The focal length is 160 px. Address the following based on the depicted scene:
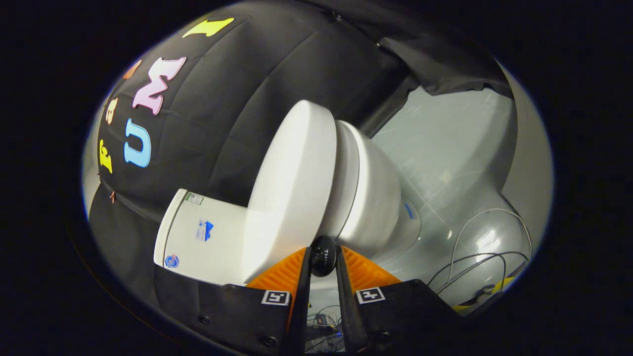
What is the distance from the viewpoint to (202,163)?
616mm

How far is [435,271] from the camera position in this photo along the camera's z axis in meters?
0.34

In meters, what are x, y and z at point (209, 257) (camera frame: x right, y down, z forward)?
(-0.316, 0.239, 0.332)

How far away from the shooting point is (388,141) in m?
0.67

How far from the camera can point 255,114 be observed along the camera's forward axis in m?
0.55

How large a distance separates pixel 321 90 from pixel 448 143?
0.53 metres

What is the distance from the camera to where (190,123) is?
474mm

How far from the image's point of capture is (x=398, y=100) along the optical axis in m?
0.61

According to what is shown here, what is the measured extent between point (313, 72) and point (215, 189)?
0.79 m

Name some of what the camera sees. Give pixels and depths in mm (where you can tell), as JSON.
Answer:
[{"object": "white bowl", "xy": [368, 198]}, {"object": "small black oval knob", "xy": [324, 256], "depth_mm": 130}]

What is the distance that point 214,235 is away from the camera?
395 mm

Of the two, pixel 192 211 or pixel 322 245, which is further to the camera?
pixel 192 211

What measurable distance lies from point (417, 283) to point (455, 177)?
0.51 m

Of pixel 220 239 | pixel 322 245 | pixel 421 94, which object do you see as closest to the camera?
pixel 322 245

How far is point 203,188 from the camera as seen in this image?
0.70 m

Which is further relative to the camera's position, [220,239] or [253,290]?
[220,239]

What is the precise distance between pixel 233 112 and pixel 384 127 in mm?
687

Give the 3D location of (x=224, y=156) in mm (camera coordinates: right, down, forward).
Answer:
(-435, -143, 633)
